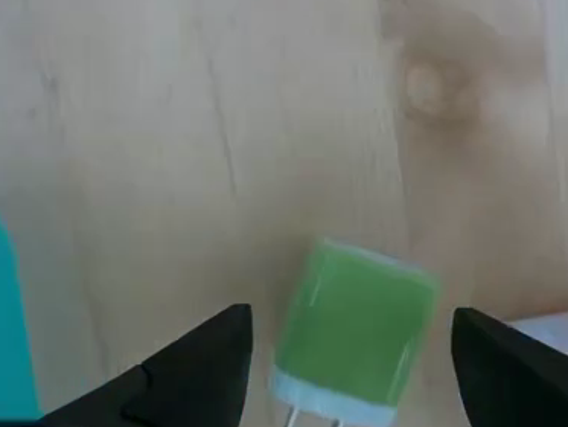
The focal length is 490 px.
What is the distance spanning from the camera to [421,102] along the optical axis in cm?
14.2

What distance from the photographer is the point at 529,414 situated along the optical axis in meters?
0.07

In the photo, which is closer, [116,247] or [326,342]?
[326,342]

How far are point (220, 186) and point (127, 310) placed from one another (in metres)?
0.04

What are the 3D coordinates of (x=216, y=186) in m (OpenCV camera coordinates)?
(-0.019, -0.007, 0.142)

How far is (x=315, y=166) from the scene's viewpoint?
14.2cm

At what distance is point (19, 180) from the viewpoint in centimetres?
14.2

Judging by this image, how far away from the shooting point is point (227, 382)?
3.32 inches

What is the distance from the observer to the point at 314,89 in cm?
14.1

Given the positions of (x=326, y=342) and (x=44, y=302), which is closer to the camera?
(x=326, y=342)

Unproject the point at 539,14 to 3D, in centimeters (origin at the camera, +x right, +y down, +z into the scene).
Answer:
(7.3, -5.7, 14.1)

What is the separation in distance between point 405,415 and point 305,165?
81 millimetres

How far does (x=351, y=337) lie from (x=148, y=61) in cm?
9.3

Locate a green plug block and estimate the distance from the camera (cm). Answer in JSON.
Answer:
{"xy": [355, 333], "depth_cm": 12.1}

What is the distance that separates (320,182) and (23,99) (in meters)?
0.09

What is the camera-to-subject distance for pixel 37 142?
14.2 cm

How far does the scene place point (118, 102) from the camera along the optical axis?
141 mm
